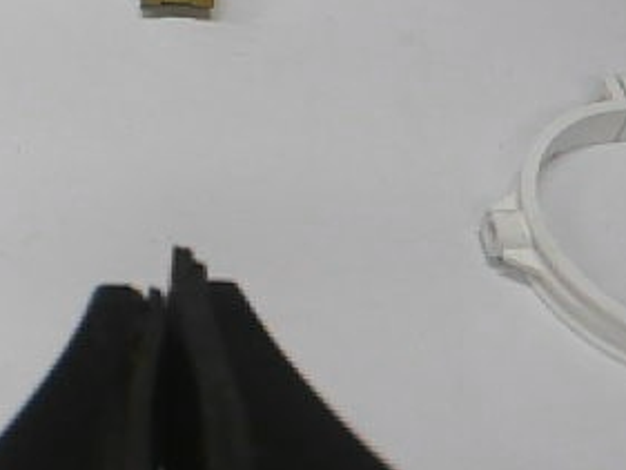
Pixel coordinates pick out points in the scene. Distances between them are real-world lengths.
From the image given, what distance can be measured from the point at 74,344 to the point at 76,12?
394 mm

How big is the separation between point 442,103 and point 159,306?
0.371m

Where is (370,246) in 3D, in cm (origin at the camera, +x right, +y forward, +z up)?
(2.2, 42.6, -0.4)

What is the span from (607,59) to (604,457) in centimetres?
20.1

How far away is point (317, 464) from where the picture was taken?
0.086m

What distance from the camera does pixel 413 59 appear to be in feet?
1.621

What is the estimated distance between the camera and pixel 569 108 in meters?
0.492

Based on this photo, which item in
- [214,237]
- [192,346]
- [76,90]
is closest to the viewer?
[192,346]

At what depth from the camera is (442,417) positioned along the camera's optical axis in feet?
1.269

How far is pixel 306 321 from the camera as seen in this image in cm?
40.0

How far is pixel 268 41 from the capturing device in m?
0.486

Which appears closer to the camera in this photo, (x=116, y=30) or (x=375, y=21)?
(x=116, y=30)

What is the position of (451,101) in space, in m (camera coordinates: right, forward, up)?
(0.059, 0.482, 0.058)

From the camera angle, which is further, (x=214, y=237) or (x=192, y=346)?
(x=214, y=237)

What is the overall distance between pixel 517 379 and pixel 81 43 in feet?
0.738

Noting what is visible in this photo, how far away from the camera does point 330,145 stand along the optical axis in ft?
1.490

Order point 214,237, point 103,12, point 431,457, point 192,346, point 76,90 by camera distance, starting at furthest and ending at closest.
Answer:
1. point 103,12
2. point 76,90
3. point 214,237
4. point 431,457
5. point 192,346

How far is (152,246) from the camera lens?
407mm

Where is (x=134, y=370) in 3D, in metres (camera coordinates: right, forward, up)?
(-0.016, 0.101, -0.013)

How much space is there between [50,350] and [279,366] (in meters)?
0.286

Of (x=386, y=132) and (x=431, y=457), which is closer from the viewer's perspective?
(x=431, y=457)

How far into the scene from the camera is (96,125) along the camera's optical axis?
0.439 metres

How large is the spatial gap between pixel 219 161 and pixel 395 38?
0.114m
